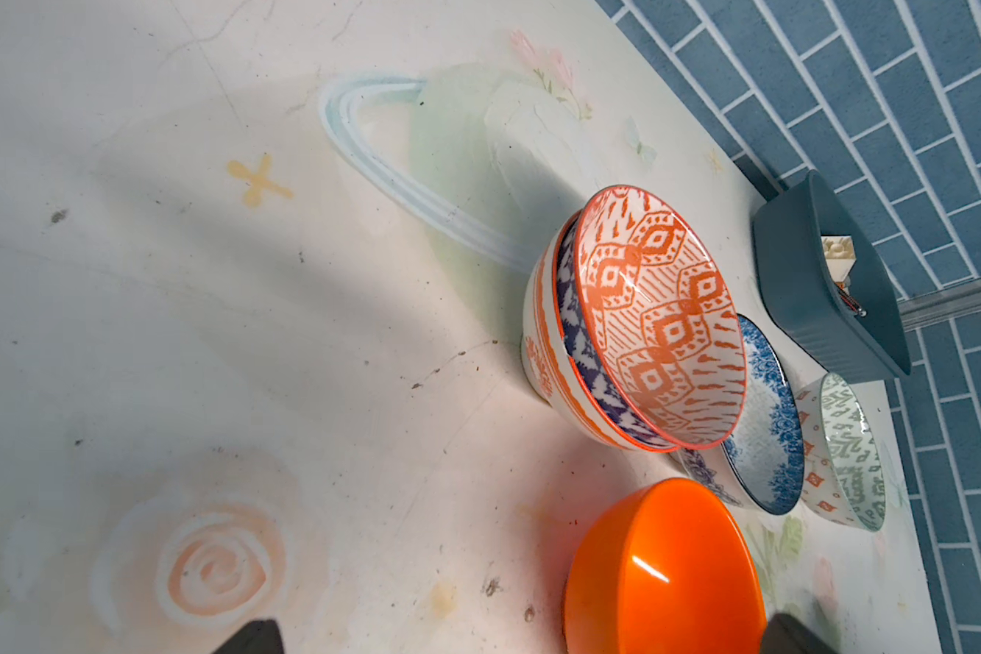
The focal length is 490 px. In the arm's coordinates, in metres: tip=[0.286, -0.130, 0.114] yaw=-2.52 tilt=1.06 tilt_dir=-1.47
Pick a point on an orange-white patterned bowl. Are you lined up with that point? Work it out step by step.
Orange-white patterned bowl: pixel (660, 324)
Where the gripper would land, going straight down: (314, 597)
Gap right in the picture ≈ 0.156 m
Gap up in the picture ≈ 0.123 m
Picture right, in the arm's axes = (cos(yaw), sin(yaw)) = (cos(-2.52), sin(-2.52)) = (-0.813, -0.582)
Picture up, in the arm's axes = (-sin(yaw), cos(yaw)) = (0.582, -0.813)
Move = gap right × picture right + gap up × picture up = 0.156 × (-0.813, -0.582) + 0.123 × (0.582, -0.813) = (-0.055, -0.191) m
Goal = tip + move = (0.286, -0.130) + (-0.055, -0.191) = (0.231, -0.321) m
Distance to move = √((-0.055)² + (-0.191)²) = 0.199 m
Lined up (within 0.02 m)? 0.199 ≥ 0.02, so no
